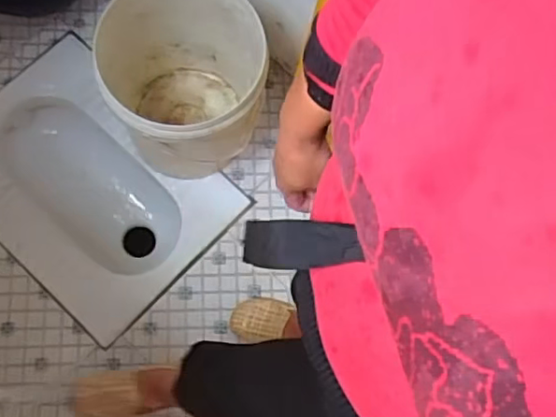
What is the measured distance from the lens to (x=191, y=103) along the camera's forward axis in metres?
1.271

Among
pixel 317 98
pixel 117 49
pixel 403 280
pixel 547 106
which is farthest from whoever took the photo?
pixel 117 49

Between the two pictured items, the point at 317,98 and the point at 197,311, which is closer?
the point at 317,98

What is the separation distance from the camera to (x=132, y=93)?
4.065 feet

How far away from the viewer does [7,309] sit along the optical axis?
1.114 meters

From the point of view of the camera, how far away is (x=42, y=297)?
1131 mm

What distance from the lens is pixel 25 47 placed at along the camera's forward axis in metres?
1.234

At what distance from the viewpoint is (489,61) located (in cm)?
20.1

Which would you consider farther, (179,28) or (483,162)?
(179,28)

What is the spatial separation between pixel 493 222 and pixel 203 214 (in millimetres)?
1055

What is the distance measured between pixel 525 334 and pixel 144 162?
1093 mm

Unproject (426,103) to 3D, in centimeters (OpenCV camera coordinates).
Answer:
(5.1, -3.6, 21.7)

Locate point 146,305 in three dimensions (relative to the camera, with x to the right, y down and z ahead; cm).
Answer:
(-25.5, 18.7, 114.7)

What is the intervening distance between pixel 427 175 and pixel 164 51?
106.2 cm

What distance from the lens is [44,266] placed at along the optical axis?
114.4cm

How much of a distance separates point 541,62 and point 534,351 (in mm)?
86

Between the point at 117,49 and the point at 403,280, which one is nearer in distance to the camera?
the point at 403,280

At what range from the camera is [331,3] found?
43.7 cm

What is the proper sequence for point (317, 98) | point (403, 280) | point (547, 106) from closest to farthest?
1. point (547, 106)
2. point (403, 280)
3. point (317, 98)

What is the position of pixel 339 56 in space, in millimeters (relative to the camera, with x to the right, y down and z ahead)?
(43, -109, 444)

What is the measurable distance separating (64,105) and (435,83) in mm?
1178

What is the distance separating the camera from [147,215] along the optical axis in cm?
132.6
